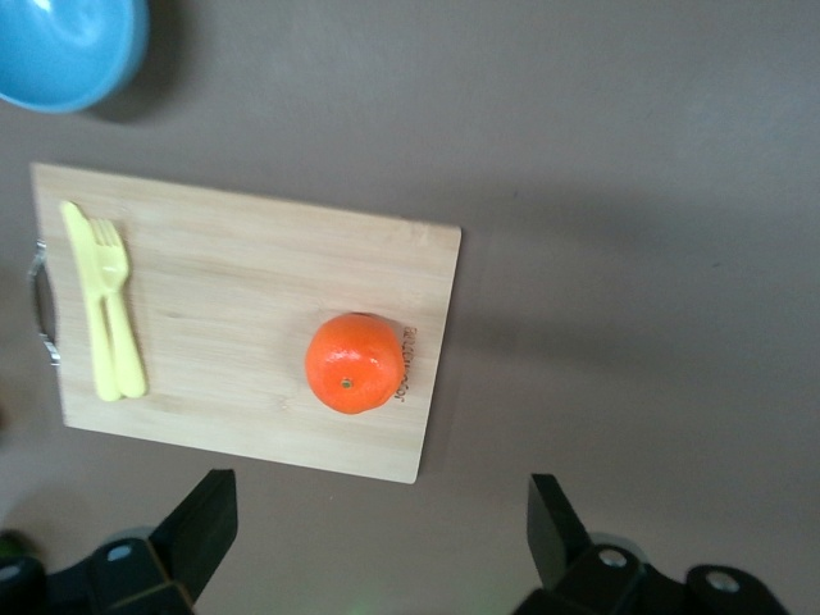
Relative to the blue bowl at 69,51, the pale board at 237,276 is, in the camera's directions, 9.6 centimeters right, 15.1 centimeters down and 5.7 centimeters forward.
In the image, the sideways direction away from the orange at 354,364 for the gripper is right.
